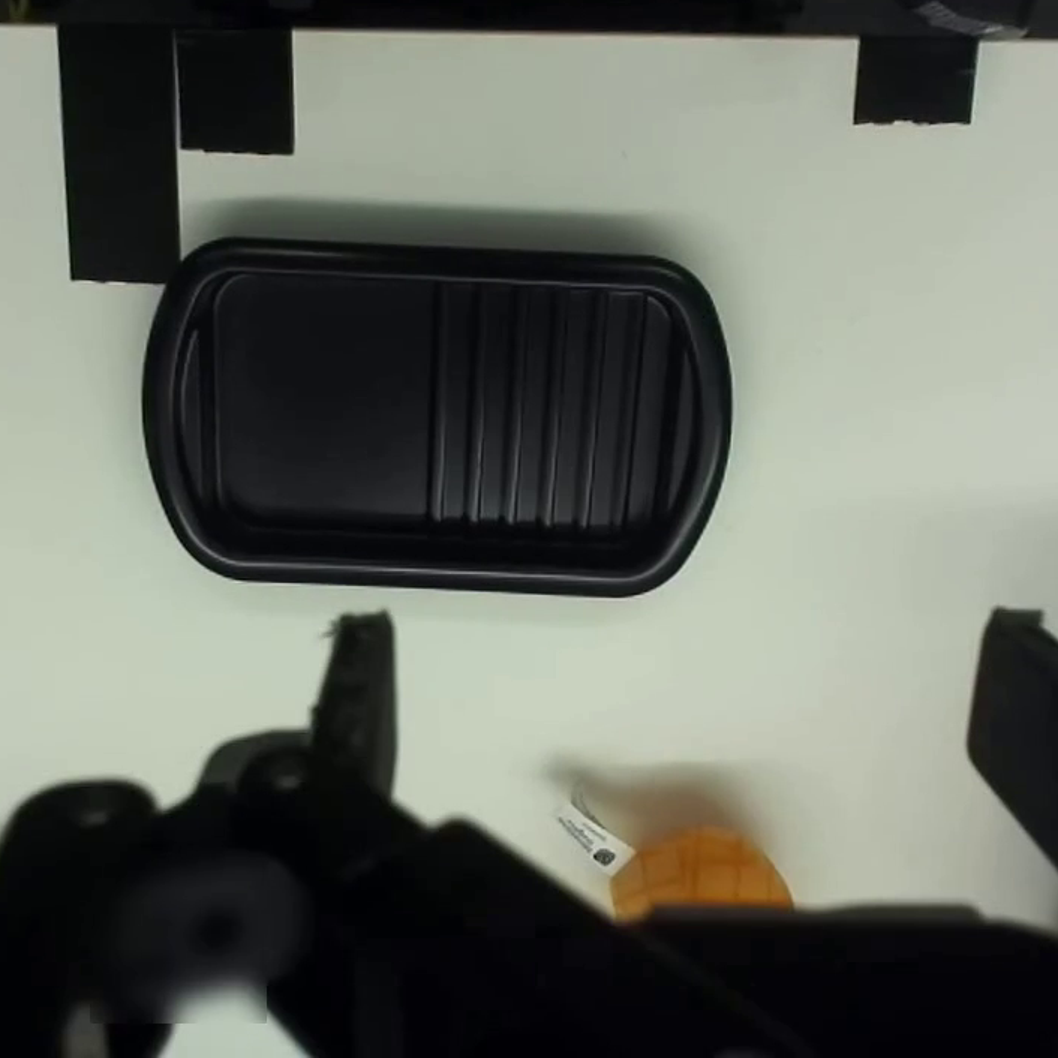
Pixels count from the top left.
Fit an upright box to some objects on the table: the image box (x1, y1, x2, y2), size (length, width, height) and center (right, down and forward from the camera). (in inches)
- black rectangular tray: [142, 240, 731, 596], [10.1, 5.9, 1.0], [-1.7, -2.0, 19.6] in

